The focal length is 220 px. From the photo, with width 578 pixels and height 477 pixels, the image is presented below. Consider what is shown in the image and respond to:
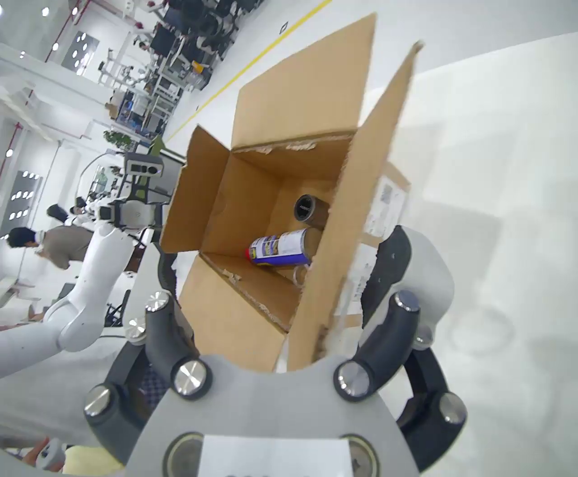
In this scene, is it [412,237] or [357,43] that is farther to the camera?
[357,43]

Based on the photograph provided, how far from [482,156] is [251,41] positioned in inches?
149.74

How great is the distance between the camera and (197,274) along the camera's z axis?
438mm

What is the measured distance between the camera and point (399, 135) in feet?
1.149

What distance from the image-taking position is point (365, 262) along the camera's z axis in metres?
0.277

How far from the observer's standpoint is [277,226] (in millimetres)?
533

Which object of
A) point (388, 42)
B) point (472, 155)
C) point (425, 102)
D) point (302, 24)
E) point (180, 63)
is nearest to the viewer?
point (472, 155)

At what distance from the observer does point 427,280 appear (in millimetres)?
75

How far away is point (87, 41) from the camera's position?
4.586 metres

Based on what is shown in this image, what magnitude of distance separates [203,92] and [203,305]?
478.9 cm

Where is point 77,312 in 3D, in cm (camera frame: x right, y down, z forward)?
(-43.7, 18.0, 45.8)

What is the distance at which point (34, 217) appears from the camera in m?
4.787

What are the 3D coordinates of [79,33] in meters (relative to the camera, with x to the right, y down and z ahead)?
(-4.549, -4.580, 4.460)

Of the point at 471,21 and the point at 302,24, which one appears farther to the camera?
the point at 302,24

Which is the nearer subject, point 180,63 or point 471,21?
point 471,21

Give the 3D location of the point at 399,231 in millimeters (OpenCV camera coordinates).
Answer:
(54, 0, 94)

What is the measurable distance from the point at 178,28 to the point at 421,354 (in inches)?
201.86

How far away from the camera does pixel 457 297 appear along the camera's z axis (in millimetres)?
251

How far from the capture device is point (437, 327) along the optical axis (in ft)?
0.855

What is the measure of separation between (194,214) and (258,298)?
0.757 ft

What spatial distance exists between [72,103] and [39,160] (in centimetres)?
158.6

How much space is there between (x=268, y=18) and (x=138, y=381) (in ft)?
12.920

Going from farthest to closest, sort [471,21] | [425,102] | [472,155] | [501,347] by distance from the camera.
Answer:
[471,21]
[425,102]
[472,155]
[501,347]
